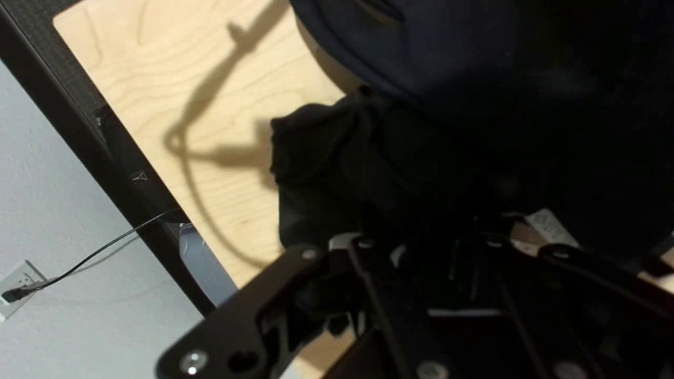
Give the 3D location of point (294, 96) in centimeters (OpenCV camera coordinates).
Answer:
(-2.5, -5.2, 21.3)

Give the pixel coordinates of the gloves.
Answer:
[337, 174]

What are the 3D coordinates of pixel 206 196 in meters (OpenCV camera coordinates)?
(-0.088, 0.004, 0.254)

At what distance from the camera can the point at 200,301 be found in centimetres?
129.7

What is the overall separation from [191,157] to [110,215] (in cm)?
103.1

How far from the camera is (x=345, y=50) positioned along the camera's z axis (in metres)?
0.185

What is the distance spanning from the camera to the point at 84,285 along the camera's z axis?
973mm

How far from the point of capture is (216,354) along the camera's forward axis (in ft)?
0.267

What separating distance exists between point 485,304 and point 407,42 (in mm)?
122

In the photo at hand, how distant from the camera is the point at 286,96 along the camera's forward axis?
21.3cm

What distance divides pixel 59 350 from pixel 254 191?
0.927 meters

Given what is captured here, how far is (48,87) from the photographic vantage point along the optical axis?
3.329ft

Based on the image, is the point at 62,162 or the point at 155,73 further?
the point at 62,162

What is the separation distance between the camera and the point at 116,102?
0.745 feet

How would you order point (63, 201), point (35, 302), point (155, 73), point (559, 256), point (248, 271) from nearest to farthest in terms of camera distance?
point (559, 256), point (155, 73), point (248, 271), point (35, 302), point (63, 201)

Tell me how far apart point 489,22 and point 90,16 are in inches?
7.90

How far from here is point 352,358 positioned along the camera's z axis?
0.084m

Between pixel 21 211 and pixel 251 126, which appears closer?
pixel 251 126
